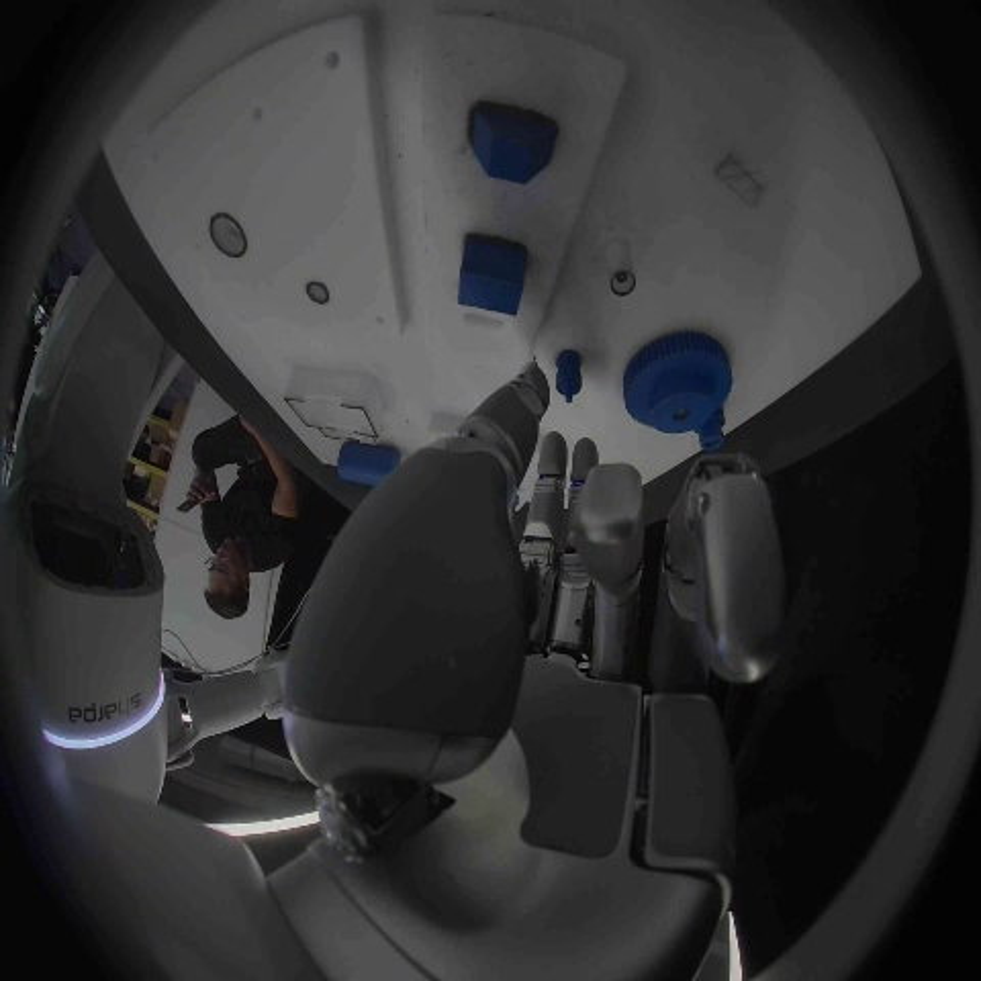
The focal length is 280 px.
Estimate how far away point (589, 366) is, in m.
0.145
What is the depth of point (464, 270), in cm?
8.0
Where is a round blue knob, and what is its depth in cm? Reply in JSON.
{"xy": [675, 383], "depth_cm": 11.6}
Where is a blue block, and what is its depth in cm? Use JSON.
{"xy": [491, 270], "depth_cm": 8.1}
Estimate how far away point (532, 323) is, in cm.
11.6
